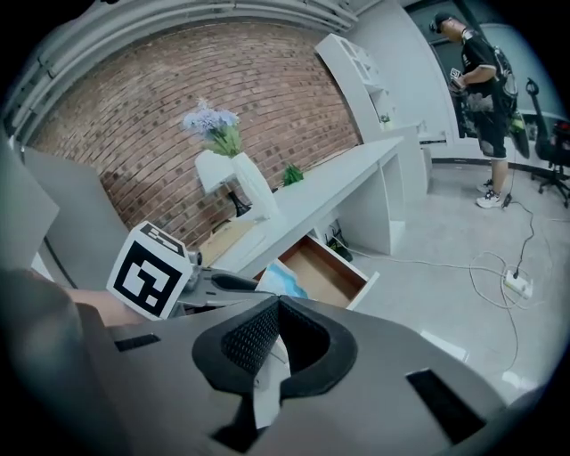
point (383,289) depth estimate ... 68.9 centimeters
camera depth of point (267,209) ... 41.2 centimeters
point (244,280) depth value ... 20.6 centimeters
lens-to-point (309,242) distance ... 50.1 centimeters
sensor-to-point (381,207) distance ... 69.7 centimeters
range point (343,153) to point (346,142) ... 53.1 centimeters
point (343,153) or point (346,142) nearer camera ... point (343,153)
